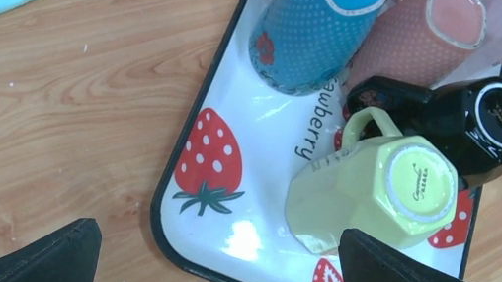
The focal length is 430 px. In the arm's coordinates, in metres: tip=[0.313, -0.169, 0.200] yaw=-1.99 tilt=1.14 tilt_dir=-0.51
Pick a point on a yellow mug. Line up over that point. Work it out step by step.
Yellow mug: at (384, 190)
Spot straight below the gripper: (172, 263)
Error right in the picture ≈ 0.115 m
Error up in the picture ≈ 0.040 m
Picture right, in the arm's axes = (cos(yaw), sin(yaw)) = (cos(-1.99), sin(-1.99)) = (-0.407, -0.913)
Picture up, in the arm's axes = (-sin(yaw), cos(yaw)) = (0.913, -0.407)
Move = error right × picture right + error up × picture up = 0.115 × (-0.407, -0.913) + 0.040 × (0.913, -0.407) = (-0.010, -0.121) m
Goal = tip + move = (0.313, -0.169) + (-0.010, -0.121) = (0.303, -0.290) m
Distance to move = √((-0.010)² + (-0.121)²) = 0.121 m
Lined up before moving (within 0.02 m)? 0.121 ≥ 0.02, so no
